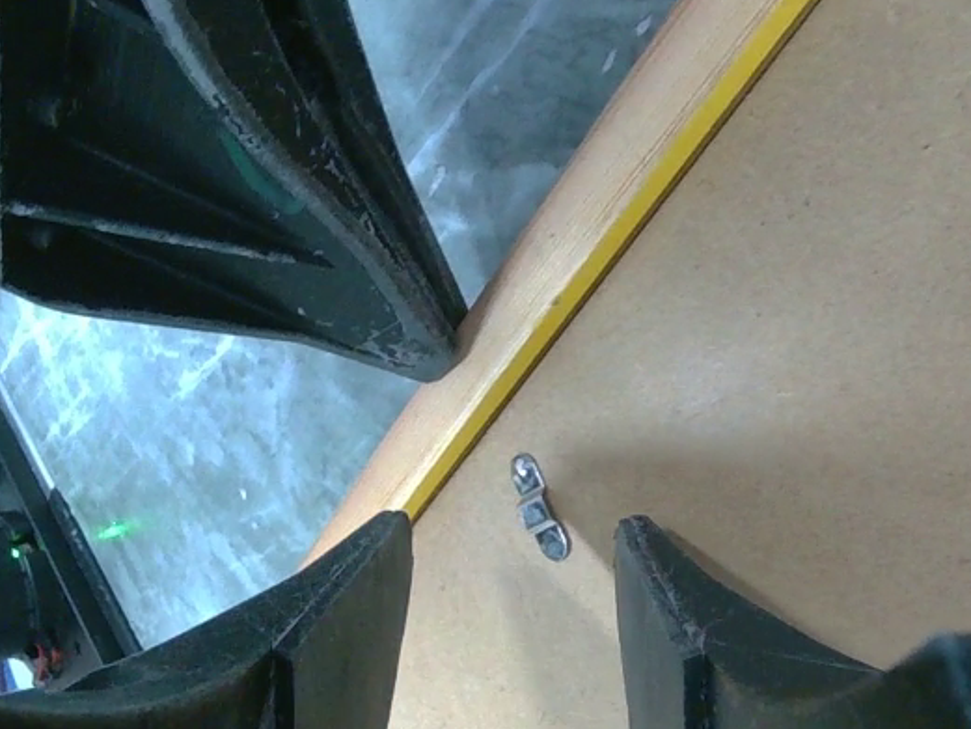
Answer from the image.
fingertips to the small metal clip, forward component along the gripper's pointing direction only? [inches]
approximately 0.4 inches
For the small metal clip, what's the left/right correction for the gripper? [inches]
right 0.2 inches
